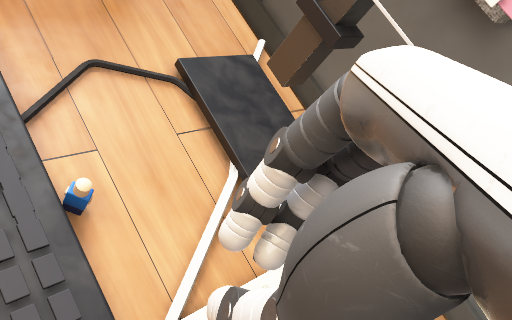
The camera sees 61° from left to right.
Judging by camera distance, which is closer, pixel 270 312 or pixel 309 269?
pixel 309 269

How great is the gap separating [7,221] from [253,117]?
1.362ft

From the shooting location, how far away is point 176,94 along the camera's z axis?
721mm

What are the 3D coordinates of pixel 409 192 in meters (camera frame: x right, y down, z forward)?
(0.036, 0.008, 0.102)

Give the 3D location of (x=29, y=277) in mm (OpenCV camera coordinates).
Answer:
(-229, 119, 436)

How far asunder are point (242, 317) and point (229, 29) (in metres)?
0.813

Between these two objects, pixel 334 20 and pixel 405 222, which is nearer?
pixel 405 222

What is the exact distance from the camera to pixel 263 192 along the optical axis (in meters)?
0.224

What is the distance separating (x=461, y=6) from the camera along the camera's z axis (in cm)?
165.4

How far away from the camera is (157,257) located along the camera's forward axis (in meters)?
0.545

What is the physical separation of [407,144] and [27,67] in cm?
61.3

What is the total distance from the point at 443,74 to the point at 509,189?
0.157ft

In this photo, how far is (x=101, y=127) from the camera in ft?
1.993

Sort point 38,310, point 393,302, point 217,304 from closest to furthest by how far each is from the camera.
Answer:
point 393,302 → point 217,304 → point 38,310

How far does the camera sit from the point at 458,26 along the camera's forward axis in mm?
1676

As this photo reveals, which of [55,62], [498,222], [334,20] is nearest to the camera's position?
[498,222]

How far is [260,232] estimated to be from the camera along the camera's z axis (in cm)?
65.4

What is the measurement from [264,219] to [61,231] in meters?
0.331

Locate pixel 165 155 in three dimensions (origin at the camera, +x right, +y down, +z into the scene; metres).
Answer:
(-0.134, -0.007, 0.639)

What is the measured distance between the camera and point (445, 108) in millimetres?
107

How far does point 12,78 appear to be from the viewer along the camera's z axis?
576mm

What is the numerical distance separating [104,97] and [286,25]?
1777 mm

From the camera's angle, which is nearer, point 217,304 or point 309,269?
point 309,269
